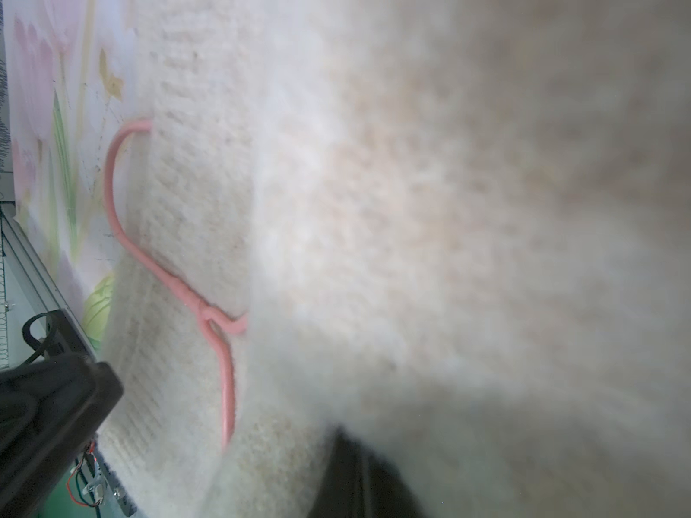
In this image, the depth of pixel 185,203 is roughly 10.7 centimeters.
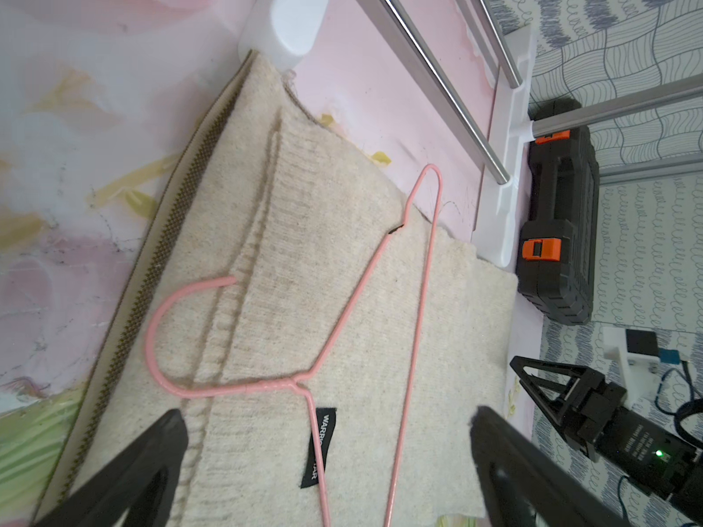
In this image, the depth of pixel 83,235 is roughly 13.6 centimeters.
